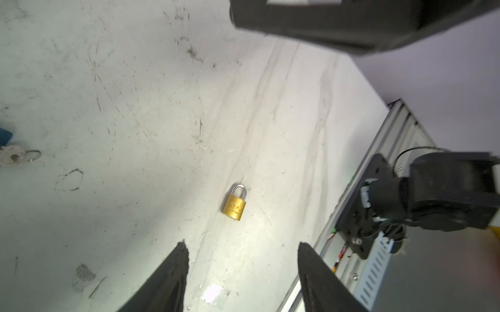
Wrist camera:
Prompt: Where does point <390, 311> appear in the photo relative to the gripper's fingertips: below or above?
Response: Point <390, 311> appears below the gripper's fingertips in the photo.

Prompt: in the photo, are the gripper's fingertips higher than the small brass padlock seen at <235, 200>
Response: No.

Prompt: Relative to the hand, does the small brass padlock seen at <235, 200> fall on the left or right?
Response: To line up with the small brass padlock seen at <235, 200>, the gripper must shift left.

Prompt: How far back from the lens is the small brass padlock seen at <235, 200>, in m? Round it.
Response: From where the picture was taken, the small brass padlock seen at <235, 200> is about 0.22 metres away.

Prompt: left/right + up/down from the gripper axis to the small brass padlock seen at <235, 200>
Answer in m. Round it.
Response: The in-plane displacement from the gripper axis to the small brass padlock seen at <235, 200> amounts to 0.01 metres left and 0.06 metres down.

